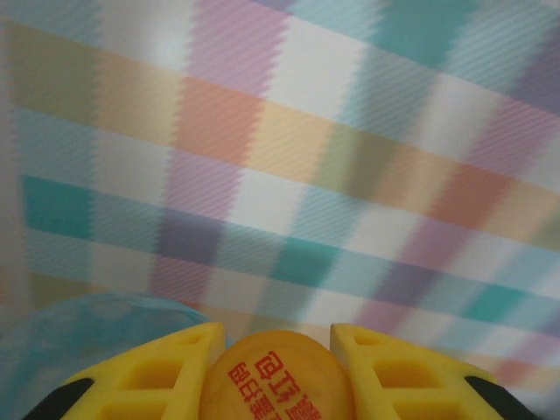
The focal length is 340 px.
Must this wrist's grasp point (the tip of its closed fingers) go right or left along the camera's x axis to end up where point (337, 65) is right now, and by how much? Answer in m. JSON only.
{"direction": "right", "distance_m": 0.066}

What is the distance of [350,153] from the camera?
1.385 ft

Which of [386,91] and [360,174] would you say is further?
[360,174]

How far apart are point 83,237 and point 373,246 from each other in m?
0.42

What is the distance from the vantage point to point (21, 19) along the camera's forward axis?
1.084 feet

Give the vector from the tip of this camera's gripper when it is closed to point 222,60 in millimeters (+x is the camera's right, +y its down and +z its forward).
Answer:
(-56, -193, 266)

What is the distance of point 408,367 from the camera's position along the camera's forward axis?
0.219 ft

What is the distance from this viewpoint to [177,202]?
1.487ft

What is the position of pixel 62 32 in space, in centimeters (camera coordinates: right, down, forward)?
(-21.1, -17.7, 33.8)

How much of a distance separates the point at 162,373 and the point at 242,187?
0.39 m

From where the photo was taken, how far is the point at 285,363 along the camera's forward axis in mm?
70

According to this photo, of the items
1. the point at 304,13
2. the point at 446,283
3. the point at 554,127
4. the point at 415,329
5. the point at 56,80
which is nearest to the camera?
the point at 304,13

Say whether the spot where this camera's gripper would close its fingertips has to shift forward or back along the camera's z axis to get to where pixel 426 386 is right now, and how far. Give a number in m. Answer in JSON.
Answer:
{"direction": "back", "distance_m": 0.029}

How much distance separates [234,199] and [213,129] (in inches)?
3.92

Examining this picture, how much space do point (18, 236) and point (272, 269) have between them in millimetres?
362

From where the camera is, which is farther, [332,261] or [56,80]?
[332,261]

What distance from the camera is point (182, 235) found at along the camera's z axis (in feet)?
1.59

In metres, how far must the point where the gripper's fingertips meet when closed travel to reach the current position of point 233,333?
0.55

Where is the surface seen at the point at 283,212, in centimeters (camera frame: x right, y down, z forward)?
(1.2, 0.1, 46.8)

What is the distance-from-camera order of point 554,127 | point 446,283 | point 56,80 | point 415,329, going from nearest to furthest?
1. point 56,80
2. point 554,127
3. point 446,283
4. point 415,329

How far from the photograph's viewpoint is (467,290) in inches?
22.41

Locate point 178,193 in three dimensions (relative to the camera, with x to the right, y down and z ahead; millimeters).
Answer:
(-126, -23, 446)

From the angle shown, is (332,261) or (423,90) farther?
(332,261)

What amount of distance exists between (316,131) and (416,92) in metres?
0.12

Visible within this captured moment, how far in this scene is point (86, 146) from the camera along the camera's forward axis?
40.5 cm

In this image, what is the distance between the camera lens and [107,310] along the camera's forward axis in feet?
1.26

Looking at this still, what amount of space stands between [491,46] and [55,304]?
0.54 metres
